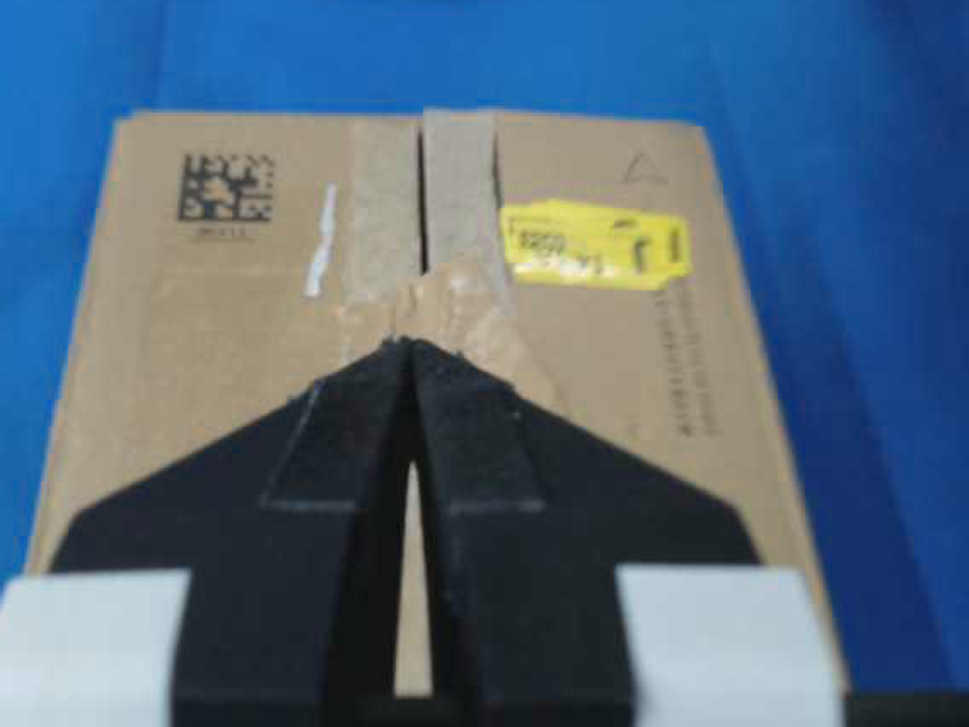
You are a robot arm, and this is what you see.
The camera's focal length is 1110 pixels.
### The length of the yellow sticker at (557,241) is what, in inches? Just the number.
2.4

### distance camera the yellow sticker at (557,241)
(in inches) Just the number.
13.9

